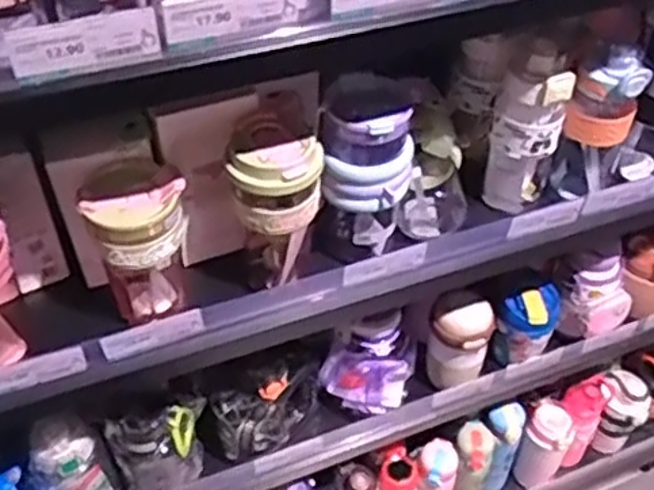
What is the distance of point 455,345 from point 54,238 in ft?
1.69

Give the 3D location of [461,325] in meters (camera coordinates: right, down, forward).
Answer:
(0.173, 0.104, 1.021)

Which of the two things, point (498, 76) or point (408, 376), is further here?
point (408, 376)

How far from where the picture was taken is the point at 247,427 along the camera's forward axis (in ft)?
3.40

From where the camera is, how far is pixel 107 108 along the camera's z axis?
2.413ft

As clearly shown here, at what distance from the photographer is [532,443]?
4.352ft

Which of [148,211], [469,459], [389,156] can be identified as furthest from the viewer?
[469,459]

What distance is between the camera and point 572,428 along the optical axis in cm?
130.5

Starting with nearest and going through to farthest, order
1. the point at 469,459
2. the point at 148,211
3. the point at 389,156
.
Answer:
1. the point at 148,211
2. the point at 389,156
3. the point at 469,459

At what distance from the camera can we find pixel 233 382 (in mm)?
971

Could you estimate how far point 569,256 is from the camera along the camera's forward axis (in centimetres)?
108.2

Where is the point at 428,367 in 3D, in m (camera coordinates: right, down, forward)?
(0.142, 0.171, 1.106)

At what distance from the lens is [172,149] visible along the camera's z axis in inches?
28.89

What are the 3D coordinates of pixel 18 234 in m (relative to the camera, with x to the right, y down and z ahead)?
(-0.302, -0.010, 0.791)

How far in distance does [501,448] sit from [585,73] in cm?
71.0

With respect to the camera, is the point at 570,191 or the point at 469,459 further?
the point at 469,459

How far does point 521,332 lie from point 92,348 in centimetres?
58.9

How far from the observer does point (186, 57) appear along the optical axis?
56.7cm

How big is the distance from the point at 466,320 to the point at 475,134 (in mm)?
246

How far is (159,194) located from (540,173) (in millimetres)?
461

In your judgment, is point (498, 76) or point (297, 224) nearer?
point (297, 224)

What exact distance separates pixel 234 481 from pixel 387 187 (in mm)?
486

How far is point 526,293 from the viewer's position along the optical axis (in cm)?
109.0
